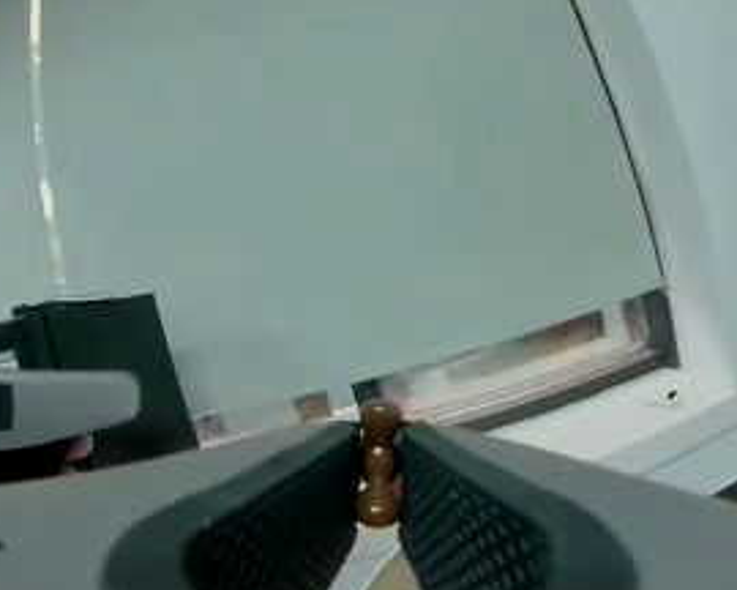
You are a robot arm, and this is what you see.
Report the depth value at the surface at (405, 176). No need to be exact. The distance between the camera and the surface at (405, 176) comes out to 101 cm.
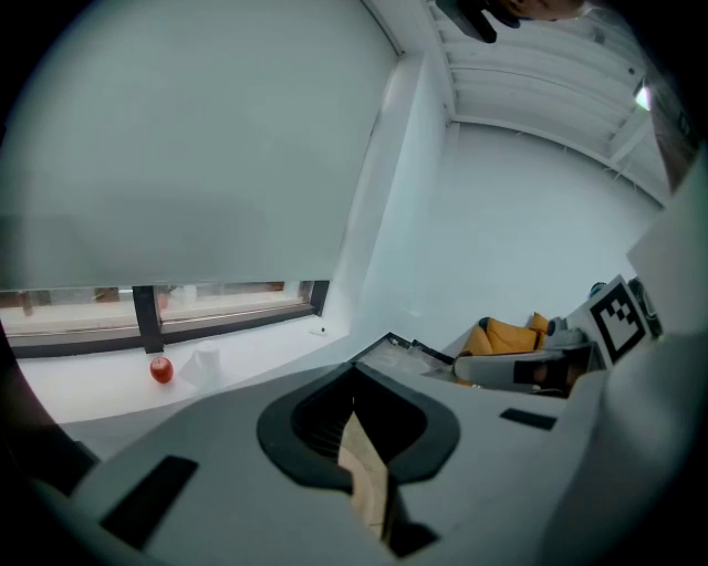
Report the depth value at the surface at (399, 207). No need to be exact. The distance between the camera and the surface at (399, 207) comes out to 95 cm.
